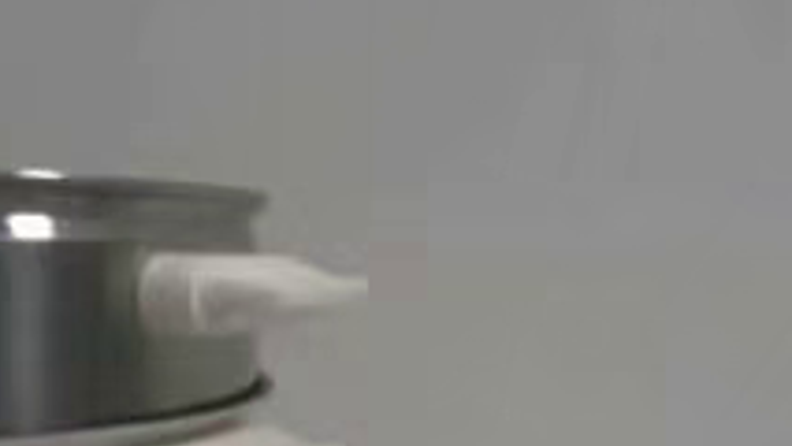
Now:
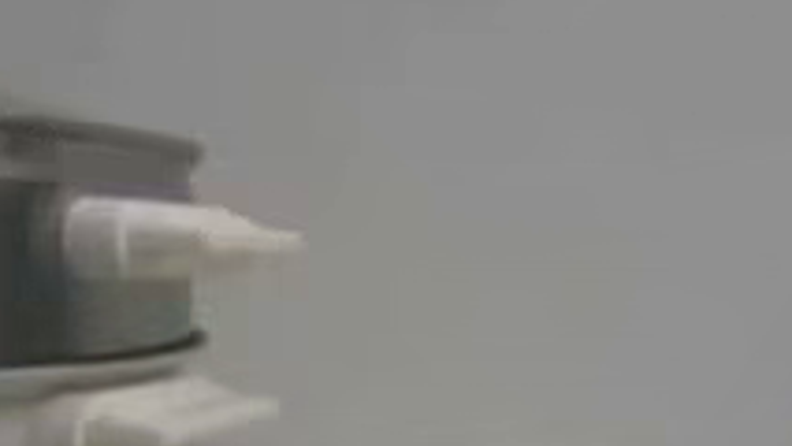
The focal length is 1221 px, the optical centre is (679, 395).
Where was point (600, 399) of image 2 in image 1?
[650, 426]
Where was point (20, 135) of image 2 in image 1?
[92, 197]
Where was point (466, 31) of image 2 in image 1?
[512, 61]
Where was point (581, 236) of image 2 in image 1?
[629, 263]
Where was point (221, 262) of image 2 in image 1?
[285, 314]
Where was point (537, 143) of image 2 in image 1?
[583, 171]
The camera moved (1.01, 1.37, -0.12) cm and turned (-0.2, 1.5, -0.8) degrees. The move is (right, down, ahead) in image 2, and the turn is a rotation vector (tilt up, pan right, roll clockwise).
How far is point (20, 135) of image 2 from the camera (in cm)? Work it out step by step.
In image 1: (92, 197)
Lens distortion: small
Without the rotation = (92, 197) rotated by (0.2, -1.5, 0.8) degrees = (55, 181)
Disparity in y = 181 - 135 = 46 px
Pixels from centre = 181 - 395 = -214 px
Depth = (focal length * move down - pixels from centre * move ahead) / disparity = (1221 * 1.37 - (-214) * (-0.12)) / 46 = (1672.77 - 25.68) / 46 = 1647.09 / 46 = 35.8 cm
